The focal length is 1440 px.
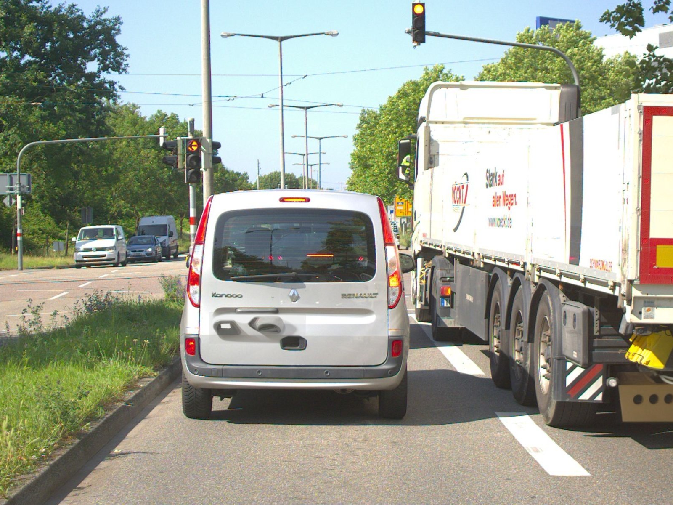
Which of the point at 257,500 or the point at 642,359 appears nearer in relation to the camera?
the point at 257,500

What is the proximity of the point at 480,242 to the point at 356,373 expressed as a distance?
4948 mm

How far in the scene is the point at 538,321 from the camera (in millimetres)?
11573

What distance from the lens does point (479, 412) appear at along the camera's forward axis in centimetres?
1176

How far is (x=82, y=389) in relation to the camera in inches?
425

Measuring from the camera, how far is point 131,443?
10065mm

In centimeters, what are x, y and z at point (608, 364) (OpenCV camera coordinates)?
(179, 73, 952)

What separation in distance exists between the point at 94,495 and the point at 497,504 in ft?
7.42

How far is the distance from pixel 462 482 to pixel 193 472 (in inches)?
65.1

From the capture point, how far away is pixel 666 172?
785 cm

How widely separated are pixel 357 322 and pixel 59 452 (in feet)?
9.72

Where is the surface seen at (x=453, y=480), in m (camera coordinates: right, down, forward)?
(0.70, 1.36, 8.67)

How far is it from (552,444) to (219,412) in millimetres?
2609

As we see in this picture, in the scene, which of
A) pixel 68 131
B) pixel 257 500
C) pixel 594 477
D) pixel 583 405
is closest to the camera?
pixel 257 500

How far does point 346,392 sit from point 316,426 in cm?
41

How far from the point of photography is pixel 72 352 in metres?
13.7

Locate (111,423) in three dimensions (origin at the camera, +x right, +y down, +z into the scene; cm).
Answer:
(-157, 119, 1004)

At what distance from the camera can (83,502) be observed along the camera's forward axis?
314 inches

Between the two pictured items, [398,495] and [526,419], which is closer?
[398,495]

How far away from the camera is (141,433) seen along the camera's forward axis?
415 inches

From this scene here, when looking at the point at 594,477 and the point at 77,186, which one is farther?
the point at 77,186

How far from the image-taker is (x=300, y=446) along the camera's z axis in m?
9.97

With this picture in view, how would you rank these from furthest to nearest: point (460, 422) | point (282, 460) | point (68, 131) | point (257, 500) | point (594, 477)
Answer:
1. point (68, 131)
2. point (460, 422)
3. point (282, 460)
4. point (594, 477)
5. point (257, 500)
